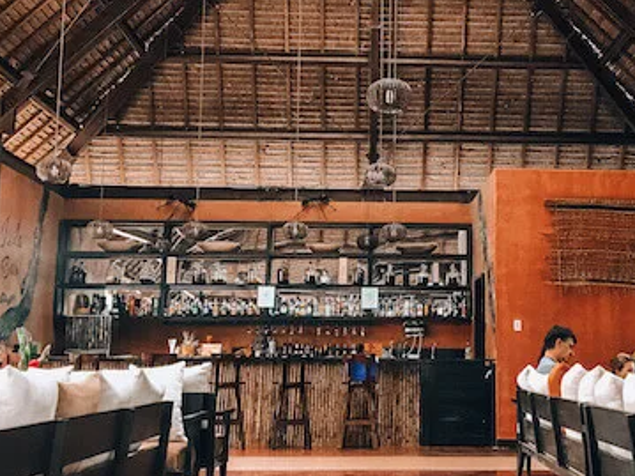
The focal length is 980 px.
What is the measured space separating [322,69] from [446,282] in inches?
129

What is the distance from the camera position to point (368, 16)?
12.4m

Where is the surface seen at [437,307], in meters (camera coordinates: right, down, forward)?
(1.51, 0.86, 12.14)

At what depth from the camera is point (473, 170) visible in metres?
13.4

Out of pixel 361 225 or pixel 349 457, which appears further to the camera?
pixel 361 225

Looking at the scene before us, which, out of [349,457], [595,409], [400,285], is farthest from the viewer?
[400,285]

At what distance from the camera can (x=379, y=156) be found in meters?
13.1

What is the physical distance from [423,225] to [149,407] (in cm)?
854

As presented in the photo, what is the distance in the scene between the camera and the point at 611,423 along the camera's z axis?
394 centimetres

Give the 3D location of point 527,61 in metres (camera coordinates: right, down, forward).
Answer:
(2.77, -2.33, 12.58)

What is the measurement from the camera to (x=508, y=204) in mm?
10494

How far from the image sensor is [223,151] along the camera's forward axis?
44.1 ft

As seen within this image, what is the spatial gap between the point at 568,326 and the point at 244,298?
13.9 ft

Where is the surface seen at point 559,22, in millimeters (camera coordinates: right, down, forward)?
(3067, -2737, 12050)

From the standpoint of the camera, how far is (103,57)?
477 inches

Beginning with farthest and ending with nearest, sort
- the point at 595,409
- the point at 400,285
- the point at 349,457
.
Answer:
the point at 400,285
the point at 349,457
the point at 595,409

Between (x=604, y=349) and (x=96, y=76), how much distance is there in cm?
699

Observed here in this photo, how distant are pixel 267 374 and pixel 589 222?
12.8 ft

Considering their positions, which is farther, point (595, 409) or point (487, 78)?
point (487, 78)

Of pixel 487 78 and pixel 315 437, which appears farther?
pixel 487 78

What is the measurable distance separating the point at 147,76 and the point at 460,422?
614cm

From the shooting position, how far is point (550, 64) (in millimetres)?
12509

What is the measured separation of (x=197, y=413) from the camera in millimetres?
5715
